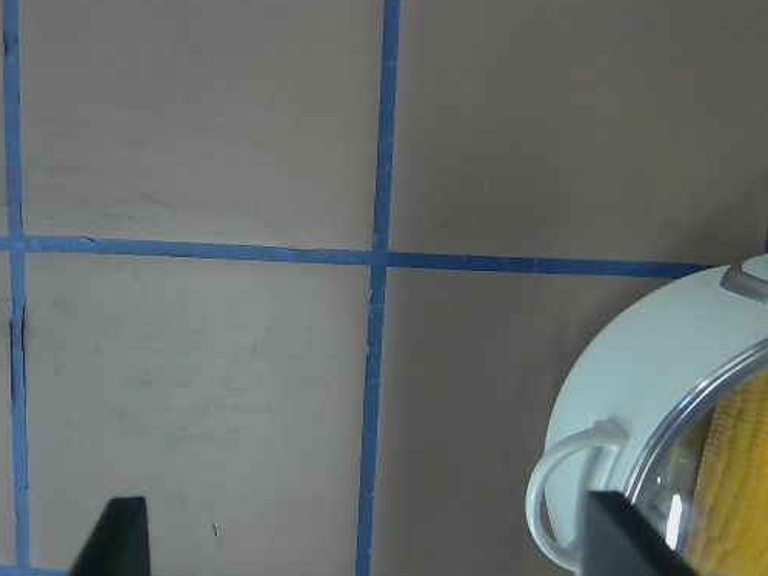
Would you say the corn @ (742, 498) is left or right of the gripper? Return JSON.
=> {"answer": "right"}
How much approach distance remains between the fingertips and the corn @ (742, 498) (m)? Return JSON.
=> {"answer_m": 0.197}
